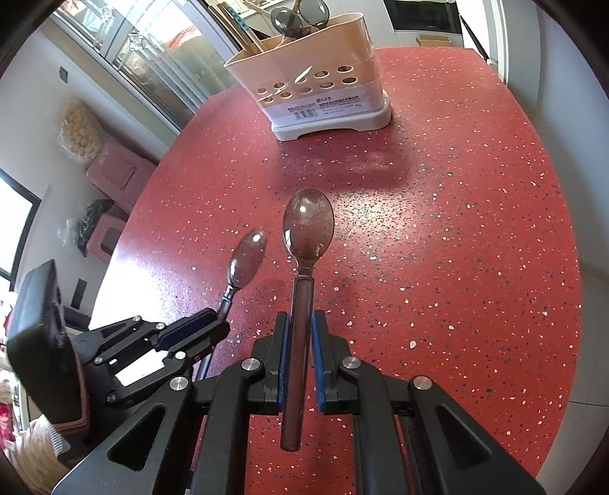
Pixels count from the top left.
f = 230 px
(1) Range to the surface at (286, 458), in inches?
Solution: It's 5.3 inches away.
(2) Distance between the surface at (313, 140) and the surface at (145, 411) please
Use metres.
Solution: About 0.294 metres.
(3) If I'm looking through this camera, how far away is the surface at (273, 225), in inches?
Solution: I'd estimate 9.1 inches.
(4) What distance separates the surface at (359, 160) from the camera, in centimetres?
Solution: The depth is 21.8 centimetres.
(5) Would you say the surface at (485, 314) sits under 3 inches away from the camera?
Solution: no
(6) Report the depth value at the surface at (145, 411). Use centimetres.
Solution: It's 4.9 centimetres away.
